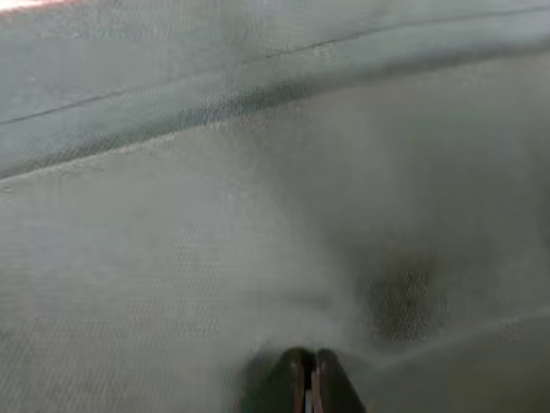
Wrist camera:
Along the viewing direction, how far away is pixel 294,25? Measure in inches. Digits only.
4.2

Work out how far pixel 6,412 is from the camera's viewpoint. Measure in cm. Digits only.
9.5

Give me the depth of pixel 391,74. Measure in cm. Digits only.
11.2

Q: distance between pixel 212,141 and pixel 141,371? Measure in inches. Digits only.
2.0

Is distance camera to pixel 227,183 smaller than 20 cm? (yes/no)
Yes.

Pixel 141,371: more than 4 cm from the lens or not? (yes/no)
Yes.

